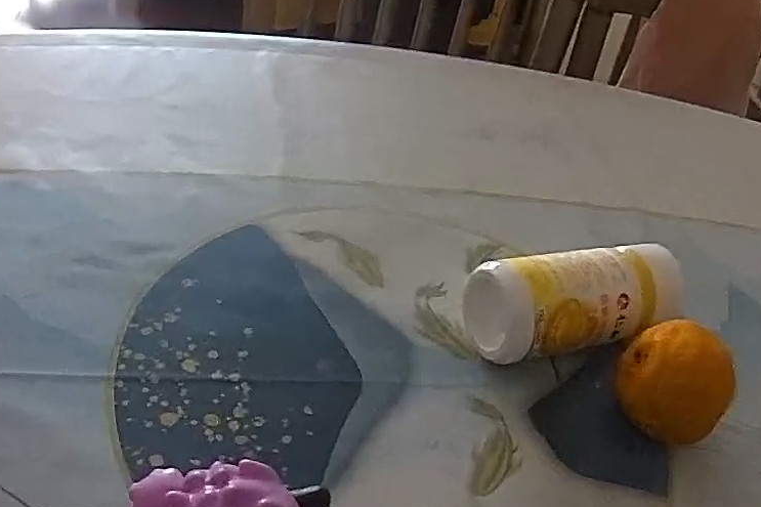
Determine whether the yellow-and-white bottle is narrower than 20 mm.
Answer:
no
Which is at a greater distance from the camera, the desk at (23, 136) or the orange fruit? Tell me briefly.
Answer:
The desk.
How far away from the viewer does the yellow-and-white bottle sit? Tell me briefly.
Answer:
It's about 314 mm away.
